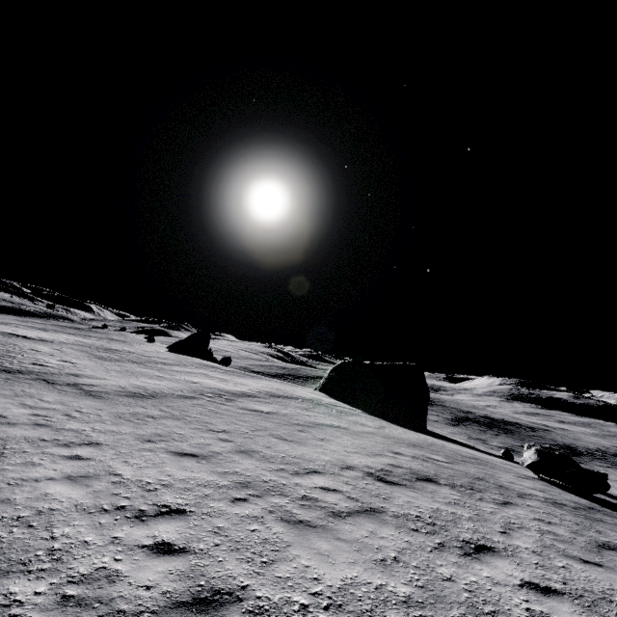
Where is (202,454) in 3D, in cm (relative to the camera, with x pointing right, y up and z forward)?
(-291, -403, 852)

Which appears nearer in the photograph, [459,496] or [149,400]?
[459,496]

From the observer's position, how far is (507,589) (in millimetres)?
4773

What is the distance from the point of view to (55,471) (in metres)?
6.17

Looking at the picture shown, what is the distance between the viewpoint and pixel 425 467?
37.0 feet

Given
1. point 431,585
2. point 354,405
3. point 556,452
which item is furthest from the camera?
point 354,405

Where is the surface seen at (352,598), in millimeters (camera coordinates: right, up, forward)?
(573, -3786, 4031)

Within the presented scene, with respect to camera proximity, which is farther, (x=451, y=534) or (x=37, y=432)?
(x=37, y=432)

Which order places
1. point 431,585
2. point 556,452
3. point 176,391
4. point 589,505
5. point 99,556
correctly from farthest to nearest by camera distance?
point 176,391 → point 556,452 → point 589,505 → point 431,585 → point 99,556

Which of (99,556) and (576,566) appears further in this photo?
(576,566)

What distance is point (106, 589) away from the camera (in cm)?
354

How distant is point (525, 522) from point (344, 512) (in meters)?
4.99

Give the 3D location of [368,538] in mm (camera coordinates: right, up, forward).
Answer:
(1095, -4178, 5605)

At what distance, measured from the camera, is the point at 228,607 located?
356cm

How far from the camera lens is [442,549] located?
223 inches

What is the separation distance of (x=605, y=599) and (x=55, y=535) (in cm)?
851

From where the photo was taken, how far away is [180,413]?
12.8m

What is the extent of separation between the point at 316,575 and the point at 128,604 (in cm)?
237

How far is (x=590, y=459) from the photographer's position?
185 ft

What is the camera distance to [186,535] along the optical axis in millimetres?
4793

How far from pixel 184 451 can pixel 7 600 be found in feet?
17.7

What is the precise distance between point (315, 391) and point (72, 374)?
2127cm

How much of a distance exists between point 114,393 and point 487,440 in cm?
5969
